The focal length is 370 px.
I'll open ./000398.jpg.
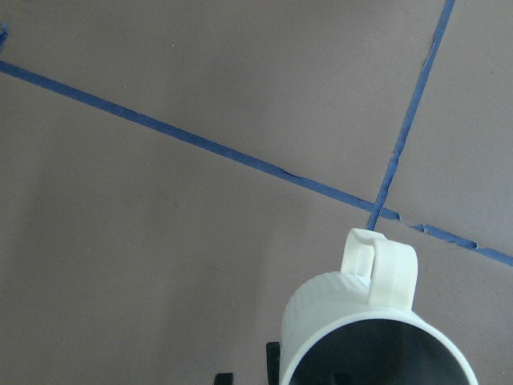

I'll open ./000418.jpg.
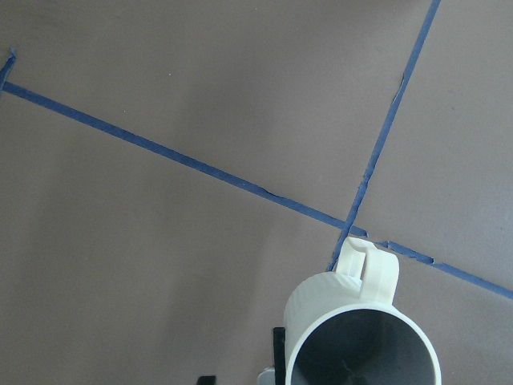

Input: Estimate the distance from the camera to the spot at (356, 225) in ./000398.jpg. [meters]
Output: That's 0.394 m.
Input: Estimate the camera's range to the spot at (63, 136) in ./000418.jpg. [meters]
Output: I'd say 0.384 m.
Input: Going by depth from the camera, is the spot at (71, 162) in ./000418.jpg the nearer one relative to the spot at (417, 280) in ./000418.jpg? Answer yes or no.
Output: yes
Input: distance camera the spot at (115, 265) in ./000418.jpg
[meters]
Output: Its depth is about 0.401 m.
